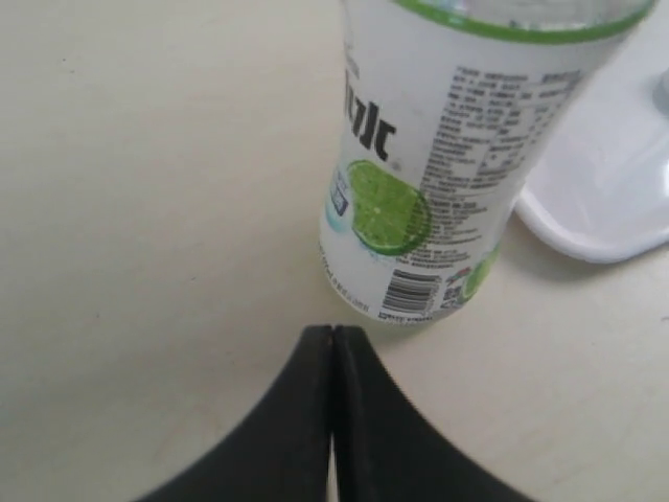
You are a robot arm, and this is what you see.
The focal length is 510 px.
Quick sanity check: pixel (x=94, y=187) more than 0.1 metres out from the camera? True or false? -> True
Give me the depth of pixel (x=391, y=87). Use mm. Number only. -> 115
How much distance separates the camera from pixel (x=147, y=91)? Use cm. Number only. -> 27
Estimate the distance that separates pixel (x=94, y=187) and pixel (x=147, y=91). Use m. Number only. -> 0.07
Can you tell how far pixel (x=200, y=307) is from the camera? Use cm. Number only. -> 21
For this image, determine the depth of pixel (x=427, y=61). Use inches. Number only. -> 4
